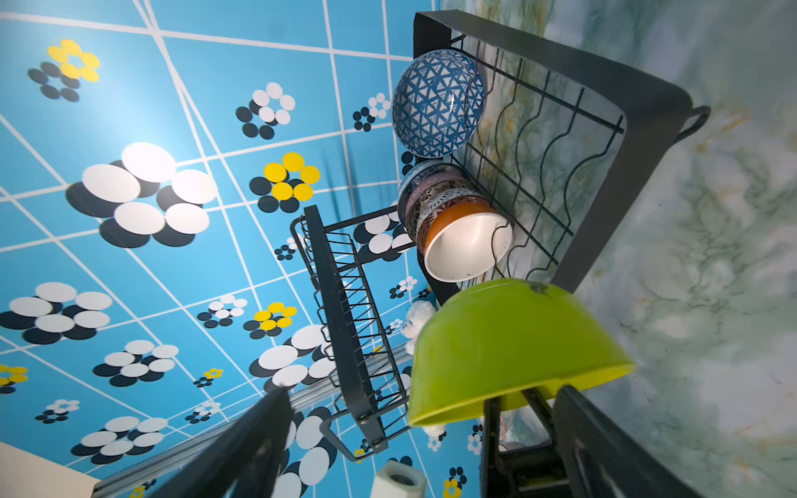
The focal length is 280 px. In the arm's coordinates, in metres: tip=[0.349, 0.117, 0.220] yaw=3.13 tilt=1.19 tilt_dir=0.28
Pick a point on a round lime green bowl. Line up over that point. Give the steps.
Round lime green bowl: pixel (513, 336)
Going straight down, the gripper lands at: (771, 237)
Error right in the image ≈ -0.013 m
Error up in the image ≈ -0.013 m
Image right, in the arm's axes = (cos(yaw), sin(yaw)) = (cos(3.13), sin(3.13)) = (-1.000, 0.012)
Image up, in the arm's axes = (-sin(yaw), cos(yaw)) = (-0.012, -1.000)
Move = error right × image right + error up × image up = -0.013 × (-1.000, 0.012) + (-0.013) × (-0.012, -1.000) = (0.013, 0.013) m
Target = tip + move = (0.349, 0.117) + (0.013, 0.013) = (0.362, 0.130) m
Distance to move = √(0.013² + 0.013²) = 0.018 m
Lined up before the move (within 0.02 m)? 0.018 < 0.02, so yes
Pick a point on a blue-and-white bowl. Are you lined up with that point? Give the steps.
Blue-and-white bowl: pixel (441, 94)
Going straight down, the gripper lands at: (771, 237)
Error right in the image ≈ -0.278 m
Error up in the image ≈ 0.005 m
Image right, in the arm's axes = (cos(yaw), sin(yaw)) = (cos(3.13), sin(3.13)) = (-1.000, 0.012)
Image up, in the arm's axes = (-sin(yaw), cos(yaw)) = (-0.012, -1.000)
Move = error right × image right + error up × image up = -0.278 × (-1.000, 0.012) + 0.005 × (-0.012, -1.000) = (0.278, -0.008) m
Target = tip + move = (0.349, 0.117) + (0.278, -0.008) = (0.627, 0.109) m
Distance to move = √(0.278² + (-0.008)²) = 0.278 m
Lined up (within 0.02 m)? 0.278 ≥ 0.02, so no
